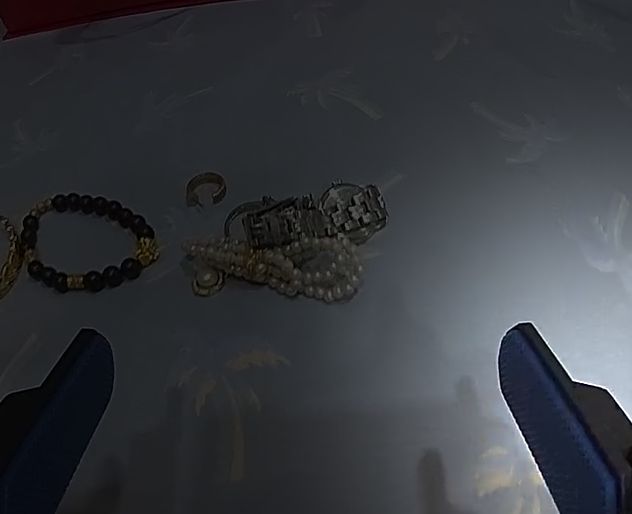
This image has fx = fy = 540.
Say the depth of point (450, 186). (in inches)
8.9 inches.
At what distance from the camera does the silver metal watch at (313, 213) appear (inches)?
I'd estimate 8.1 inches.
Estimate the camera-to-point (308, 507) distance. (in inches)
Approximately 5.9 inches.
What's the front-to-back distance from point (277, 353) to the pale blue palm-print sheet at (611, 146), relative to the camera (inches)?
Depth difference is 1.7 inches.
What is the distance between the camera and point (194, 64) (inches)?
About 12.1 inches from the camera.
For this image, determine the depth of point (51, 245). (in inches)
Roughly 8.9 inches from the viewpoint.
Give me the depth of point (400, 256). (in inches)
Roughly 8.1 inches.
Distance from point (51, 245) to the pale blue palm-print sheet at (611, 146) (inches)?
They're about 10.5 inches apart.
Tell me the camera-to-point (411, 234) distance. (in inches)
I'd estimate 8.3 inches.
